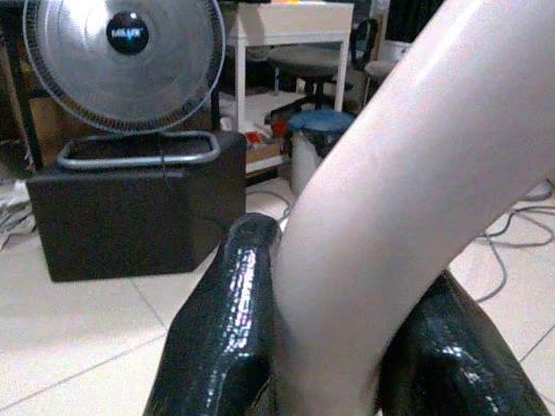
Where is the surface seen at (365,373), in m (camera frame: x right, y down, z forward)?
(0.014, 0.026, 0.069)

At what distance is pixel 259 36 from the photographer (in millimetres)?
1245

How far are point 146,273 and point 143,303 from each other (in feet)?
0.336

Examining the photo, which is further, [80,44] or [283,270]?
[80,44]

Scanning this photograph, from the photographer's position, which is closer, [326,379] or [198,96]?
[326,379]

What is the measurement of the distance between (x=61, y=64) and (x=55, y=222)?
1.150ft

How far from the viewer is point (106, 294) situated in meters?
1.017

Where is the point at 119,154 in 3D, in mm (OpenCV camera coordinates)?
(-376, -129, 1012)

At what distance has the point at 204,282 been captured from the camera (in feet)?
0.213

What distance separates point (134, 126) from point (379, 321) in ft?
3.265

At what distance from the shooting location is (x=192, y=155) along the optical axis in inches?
40.40

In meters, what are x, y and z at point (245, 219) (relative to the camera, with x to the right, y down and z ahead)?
(-0.006, 0.002, 0.079)

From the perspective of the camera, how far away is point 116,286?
40.92 inches

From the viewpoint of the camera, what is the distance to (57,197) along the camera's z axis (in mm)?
949

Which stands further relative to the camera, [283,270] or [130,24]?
[130,24]

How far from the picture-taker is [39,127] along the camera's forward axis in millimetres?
1105

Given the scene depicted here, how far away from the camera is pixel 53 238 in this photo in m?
0.991

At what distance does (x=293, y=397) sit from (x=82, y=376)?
905mm

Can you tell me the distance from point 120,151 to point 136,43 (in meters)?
0.259

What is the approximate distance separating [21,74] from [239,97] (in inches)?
22.53

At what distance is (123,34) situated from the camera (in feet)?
2.933
